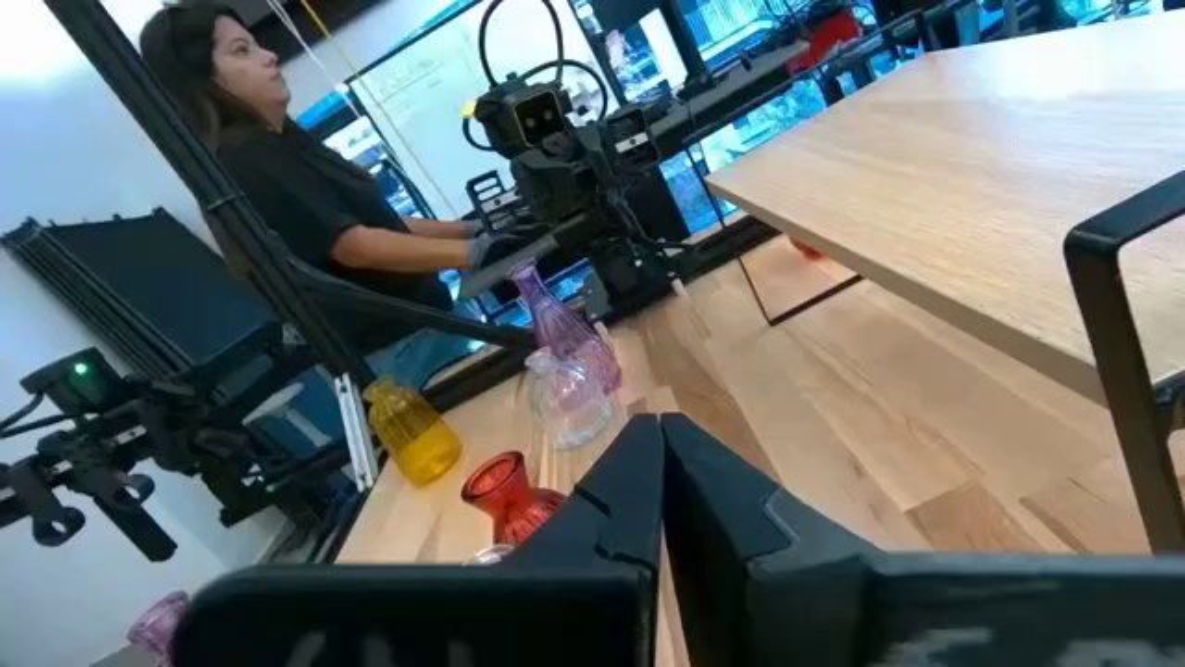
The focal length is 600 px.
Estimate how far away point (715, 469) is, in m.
0.081
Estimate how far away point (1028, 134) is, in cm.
24.0
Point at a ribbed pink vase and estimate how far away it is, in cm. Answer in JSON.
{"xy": [565, 334], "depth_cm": 55.7}
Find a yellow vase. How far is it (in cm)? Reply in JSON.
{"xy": [421, 443], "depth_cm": 60.9}
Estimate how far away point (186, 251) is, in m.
3.213
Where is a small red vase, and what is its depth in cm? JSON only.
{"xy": [521, 506], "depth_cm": 31.1}
